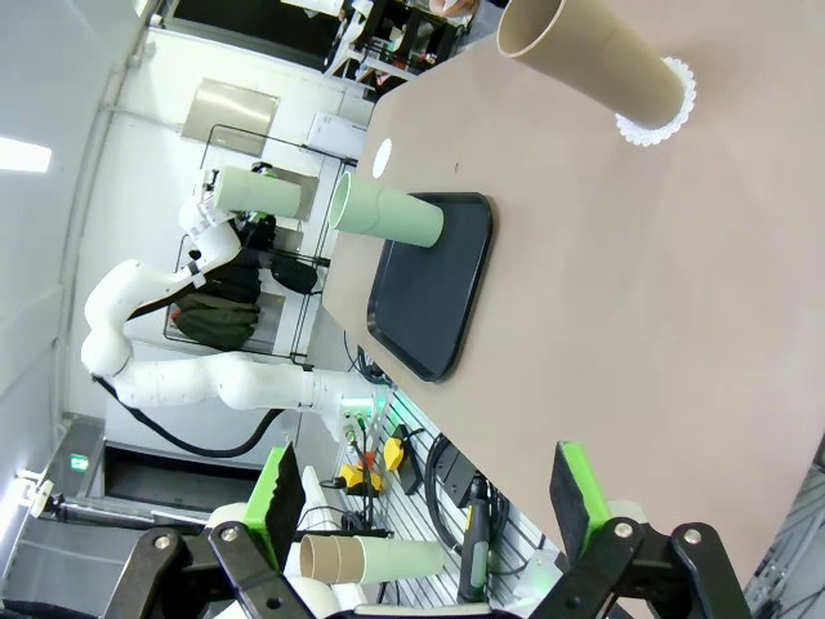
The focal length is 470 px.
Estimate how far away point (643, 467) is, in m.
0.327
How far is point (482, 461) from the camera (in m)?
0.512
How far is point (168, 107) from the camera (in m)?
3.575
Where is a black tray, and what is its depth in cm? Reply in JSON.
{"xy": [422, 295], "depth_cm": 72.0}
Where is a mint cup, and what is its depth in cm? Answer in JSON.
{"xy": [365, 206], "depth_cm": 62.8}
